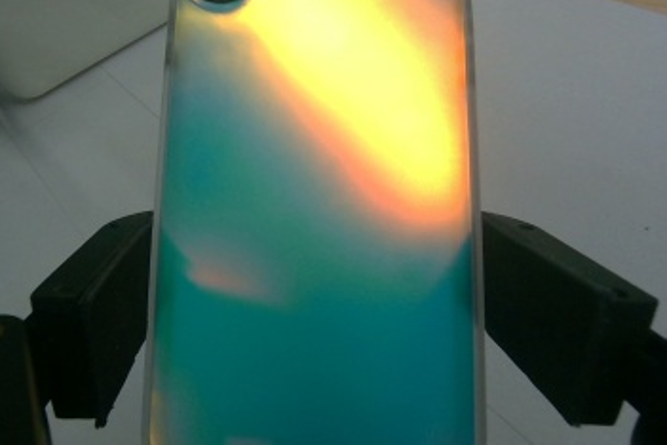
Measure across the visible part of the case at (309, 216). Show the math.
Real size ≈ 6.6 cm
Edge pixels: (156, 216), (477, 216)
Size in pixels = 477 - 156 = 321 px
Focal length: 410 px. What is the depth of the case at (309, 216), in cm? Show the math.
Depth = focal length · real size / size in pixels = 410 · 6.6 / 321 = 8.4 cm
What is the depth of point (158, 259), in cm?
8.2
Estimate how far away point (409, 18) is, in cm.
8.9
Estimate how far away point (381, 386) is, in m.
0.08
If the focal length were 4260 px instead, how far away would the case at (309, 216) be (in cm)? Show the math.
Depth = focal length · real size / size in pixels = 4260 · 6.6 / 321 = 87.6 cm
